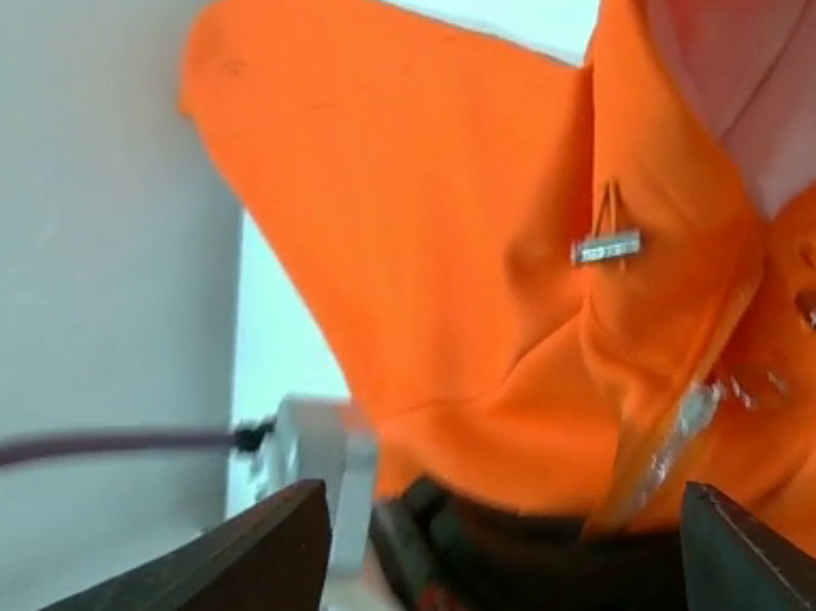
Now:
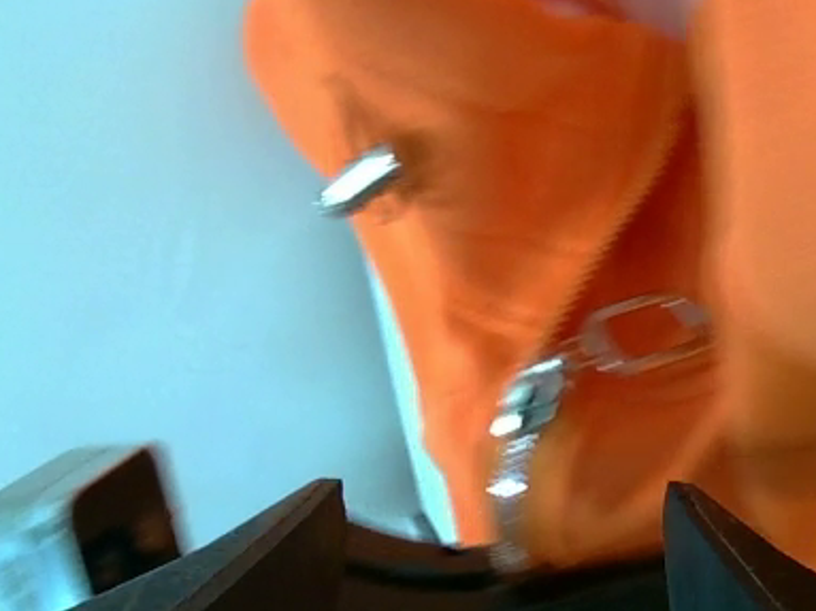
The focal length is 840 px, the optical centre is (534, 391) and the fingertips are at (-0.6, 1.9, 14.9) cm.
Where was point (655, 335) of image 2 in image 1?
[760, 390]
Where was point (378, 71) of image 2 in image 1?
[653, 188]
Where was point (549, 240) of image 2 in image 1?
[674, 316]
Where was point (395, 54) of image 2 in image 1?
[668, 180]
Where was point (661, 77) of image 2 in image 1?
[758, 242]
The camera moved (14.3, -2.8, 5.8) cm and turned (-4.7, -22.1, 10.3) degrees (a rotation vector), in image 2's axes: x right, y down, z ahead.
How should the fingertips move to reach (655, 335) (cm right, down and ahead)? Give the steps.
Match in image 1: (760, 390)
Lens distortion: small
With the camera's turn undone = (760, 390) rotated by (4.7, 22.1, -10.3) degrees = (1160, 230)
Disparity in x = 1160 - 655 = 505 px
Pixels from centre = 1160 - 534 = 626 px
Depth = (focal length * move right - pixels from centre * move ahead) / disparity = (840 * 14.3 - 626 * 5.8) / 505 = (12012 - 3630.8) / 505 = 8381.2 / 505 = 16.6 cm
Right of the camera = (x - centre x) * depth / focal length = (655 - 534) * 16.6 / 840 = 2.4 cm
Down from the camera = (y - centre y) * depth / focal length = (335 - 391) * 16.6 / 840 = -1.1 cm
From the fingertips = (right, down, depth) - fingertips = (2.4, -1.1, 16.6) - (-0.6, 1.9, 14.9) = (3.0, -3.0, 1.7) cm
If I closed now, would that point be between the fingertips? no
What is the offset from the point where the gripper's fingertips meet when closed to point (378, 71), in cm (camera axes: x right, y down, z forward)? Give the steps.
Match in image 1: (653, 188)
Lens distortion: small
With the camera's turn undone = (653, 188) rotated by (4.7, 22.1, -10.3) degrees = (974, 26)
Disparity in x = 974 - 378 = 596 px
Pixels from centre = 974 - 534 = 440 px
Depth = (focal length * move right - pixels from centre * move ahead) / disparity = (840 * 14.3 - 440 * 5.8) / 596 = (12012 - 2552) / 596 = 9460 / 596 = 15.9 cm
Right of the camera = (x - centre x) * depth / focal length = (378 - 534) * 15.9 / 840 = -3.0 cm
Down from the camera = (y - centre y) * depth / focal length = (71 - 391) * 15.9 / 840 = -6.1 cm
From the fingertips = (right, down, depth) - fingertips = (-3.0, -6.1, 15.9) - (-0.6, 1.9, 14.9) = (-2.4, -8.0, 1.0) cm
If I closed now, would that point be between the fingertips? no
